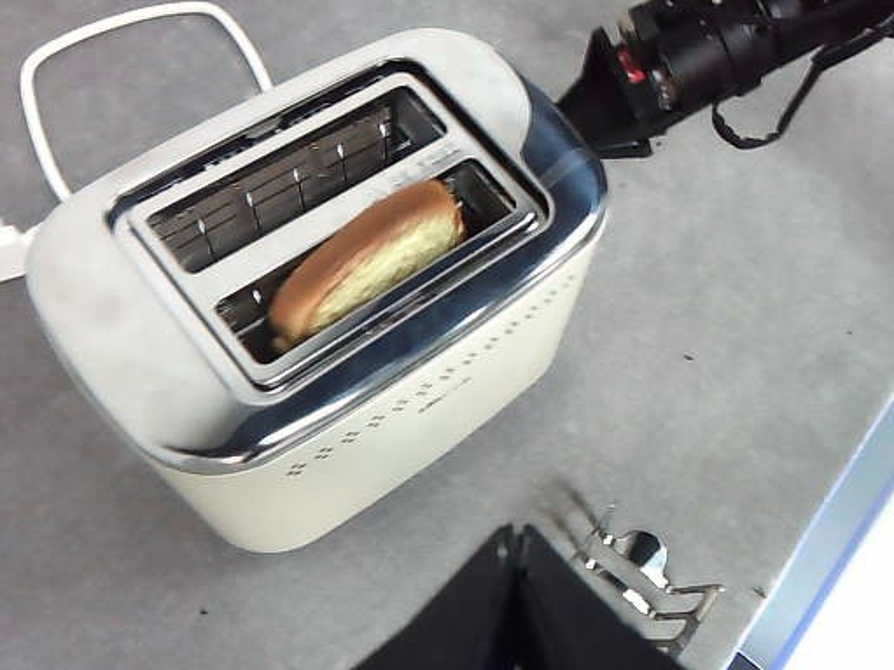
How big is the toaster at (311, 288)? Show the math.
Physical size ≈ 24.5 cm
Opposite edges: (111, 423), (563, 121)
Size in the image = √((563 - 111)² + (423 - 121)²) = 544 px
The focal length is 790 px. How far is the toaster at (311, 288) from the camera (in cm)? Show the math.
Distance = focal length × physical size / size in the image = 790 × 24.5 / 544 = 35.6 cm
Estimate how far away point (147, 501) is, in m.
0.476
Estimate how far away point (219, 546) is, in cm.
47.0
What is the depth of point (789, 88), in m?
0.673
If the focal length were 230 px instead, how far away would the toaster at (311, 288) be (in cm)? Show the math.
Distance = focal length × physical size / size in the image = 230 × 24.5 / 544 = 10.4 cm
